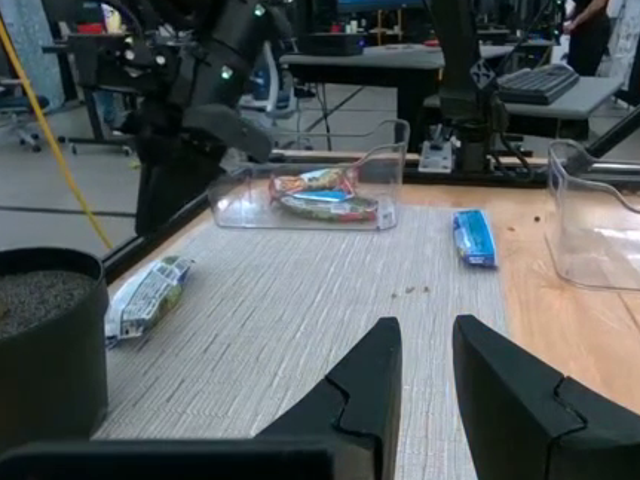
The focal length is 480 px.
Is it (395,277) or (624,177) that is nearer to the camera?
(395,277)

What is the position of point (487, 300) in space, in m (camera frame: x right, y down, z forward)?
(0.153, 0.055, 0.422)

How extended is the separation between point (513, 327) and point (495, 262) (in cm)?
10.1

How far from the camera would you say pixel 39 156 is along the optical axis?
4.13m

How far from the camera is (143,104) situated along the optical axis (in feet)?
1.20

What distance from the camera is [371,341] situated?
3.59 inches

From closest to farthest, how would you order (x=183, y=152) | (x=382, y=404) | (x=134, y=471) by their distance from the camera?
(x=134, y=471) < (x=382, y=404) < (x=183, y=152)

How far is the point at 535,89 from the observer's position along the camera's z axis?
38.48 inches

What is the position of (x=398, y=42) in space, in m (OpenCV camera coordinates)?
(0.212, -0.527, 1.273)

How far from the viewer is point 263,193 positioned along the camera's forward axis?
0.58 metres

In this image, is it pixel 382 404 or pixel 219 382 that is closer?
pixel 382 404

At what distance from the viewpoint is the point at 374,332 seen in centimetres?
9.6

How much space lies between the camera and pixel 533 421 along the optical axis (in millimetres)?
60

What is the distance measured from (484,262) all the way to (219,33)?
0.32m

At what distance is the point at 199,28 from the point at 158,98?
0.07 metres

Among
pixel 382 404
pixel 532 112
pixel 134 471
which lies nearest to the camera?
pixel 134 471

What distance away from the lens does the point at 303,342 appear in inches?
15.17

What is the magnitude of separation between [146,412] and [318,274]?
21.2 centimetres

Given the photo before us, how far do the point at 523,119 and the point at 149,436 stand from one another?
924 millimetres

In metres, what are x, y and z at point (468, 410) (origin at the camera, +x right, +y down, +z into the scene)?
(0.029, 0.033, 0.090)

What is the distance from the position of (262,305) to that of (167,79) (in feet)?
0.66

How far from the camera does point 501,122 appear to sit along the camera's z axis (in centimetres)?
68.9

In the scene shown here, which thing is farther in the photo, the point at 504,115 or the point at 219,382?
the point at 504,115
